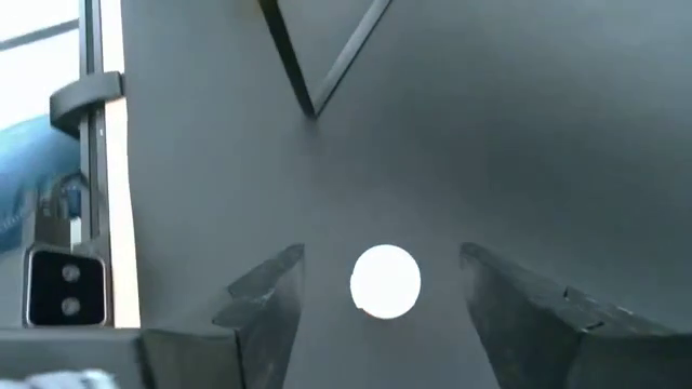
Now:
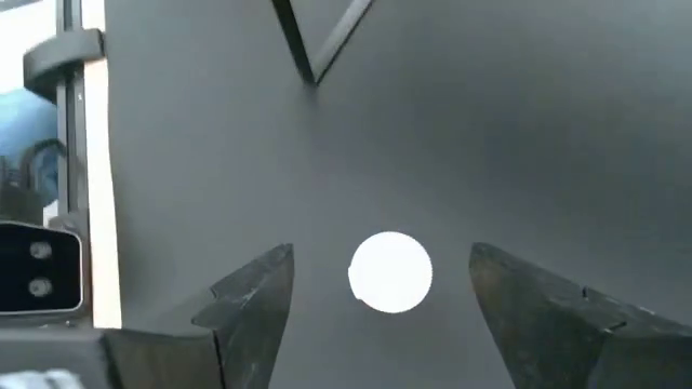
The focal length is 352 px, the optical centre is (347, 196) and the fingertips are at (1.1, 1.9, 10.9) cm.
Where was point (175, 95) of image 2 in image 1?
[189, 129]
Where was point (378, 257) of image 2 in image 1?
[375, 269]
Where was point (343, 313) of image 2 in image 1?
[345, 320]
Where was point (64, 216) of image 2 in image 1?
[87, 242]
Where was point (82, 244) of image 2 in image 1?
[105, 266]
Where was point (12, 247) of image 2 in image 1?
[47, 271]
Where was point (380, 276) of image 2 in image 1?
[377, 285]
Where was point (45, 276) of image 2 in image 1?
[75, 296]
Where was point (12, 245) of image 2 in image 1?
[47, 269]
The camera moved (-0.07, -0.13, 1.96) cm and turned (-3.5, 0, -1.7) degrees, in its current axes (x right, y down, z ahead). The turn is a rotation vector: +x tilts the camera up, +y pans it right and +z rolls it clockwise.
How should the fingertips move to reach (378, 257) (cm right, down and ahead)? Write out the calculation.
Same point in image 1: (375, 269)
Lens distortion: small
Without the rotation = (375, 269) rotated by (3.5, 0, 1.7) degrees = (373, 248)
Disparity in y = 248 - 257 = -9 px, too small to triangulate
Depth ~ 11.6 cm
Right of the camera = (x - centre x) * depth / focal length = (378 - 347) * 11.6 / 352 = 1.0 cm
Down from the camera = (y - centre y) * depth / focal length = (257 - 196) * 11.6 / 352 = 2.0 cm
Offset = (right, down, depth) - fingertips = (1.0, 2.0, 11.6) - (1.1, 1.9, 10.9) = (-0.1, 0.1, 0.7) cm
Is that point where the fingertips would close? maybe
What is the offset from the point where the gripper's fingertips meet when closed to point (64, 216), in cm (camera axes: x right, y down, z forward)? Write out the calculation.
Same point in image 1: (87, 242)
Lens distortion: small
Without the rotation = (87, 242) rotated by (3.5, 0, 1.7) degrees = (87, 213)
Disparity in x = 87 - 64 = 23 px
Pixels from centre = 87 - 347 = -260 px
Depth = (focal length * move right - pixels from centre * move ahead) / disparity = (352 * (-0.07) - (-260) * 1.96) / 23 = (-24.64 - (-509.6)) / 23 = 484.96 / 23 = 21.1 cm
Right of the camera ~ -17.2 cm
Down from the camera ~ 1.2 cm
Offset = (right, down, depth) - fingertips = (-17.2, 1.2, 21.1) - (1.1, 1.9, 10.9) = (-18.3, -0.7, 10.2) cm
Is that point where the fingertips would close? no
